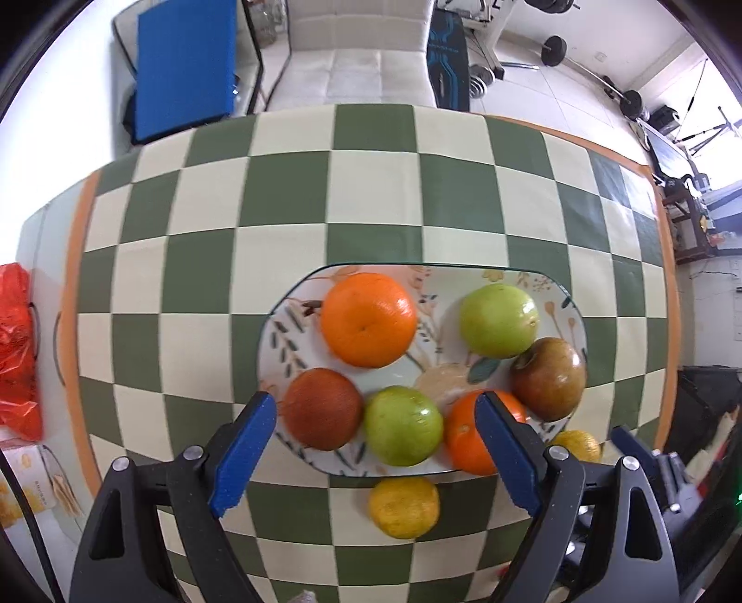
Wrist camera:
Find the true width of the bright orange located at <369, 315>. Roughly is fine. 6 cm
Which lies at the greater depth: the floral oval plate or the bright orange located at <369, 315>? The floral oval plate
